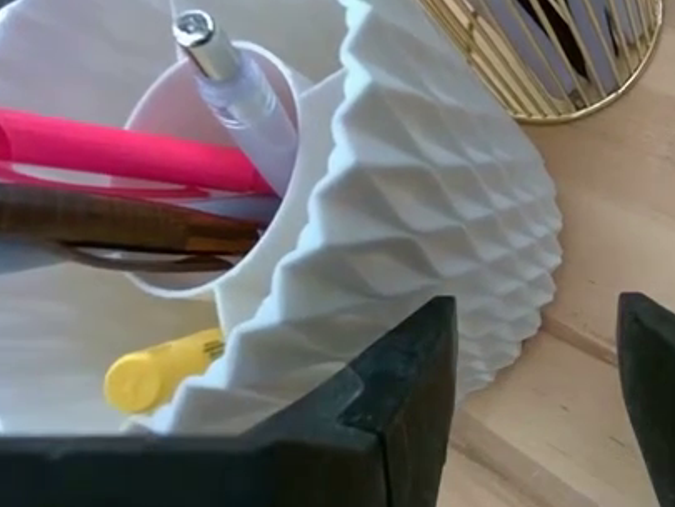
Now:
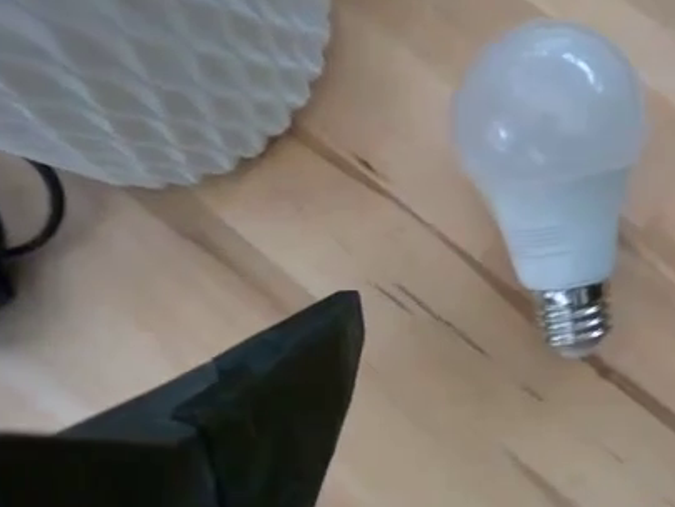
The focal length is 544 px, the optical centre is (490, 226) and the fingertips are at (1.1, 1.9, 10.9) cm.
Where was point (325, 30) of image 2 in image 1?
[558, 219]
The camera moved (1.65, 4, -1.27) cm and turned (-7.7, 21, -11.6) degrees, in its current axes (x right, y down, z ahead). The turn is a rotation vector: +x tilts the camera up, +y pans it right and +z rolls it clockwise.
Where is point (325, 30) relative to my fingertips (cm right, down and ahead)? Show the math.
Match in image 1: (558, 219)
Lens distortion: small
Without the rotation = (558, 219) rotated by (7.7, -21, 11.6) degrees = (364, 138)
Parallax in y = 138 - 30 = 108 px
Pixels from centre = 138 - 226 = -88 px
Depth = (focal length · move down - pixels from centre · move ahead) / parallax = (544 · 4 - (-88) · (-1.27)) / 108 = (2176 - 111.76) / 108 = 2064.24 / 108 = 19.1 cm
Right of the camera = (x - centre x) · depth / focal length = (325 - 490) · 19.1 / 544 = -5.8 cm
Down from the camera = (y - centre y) · depth / focal length = (30 - 226) · 19.1 / 544 = -6.9 cm
From the fingertips = (right, down, depth) - fingertips = (-5.8, -6.9, 19.1) - (1.1, 1.9, 10.9) = (-6.9, -8.8, 8.2) cm
Between the fingers? no
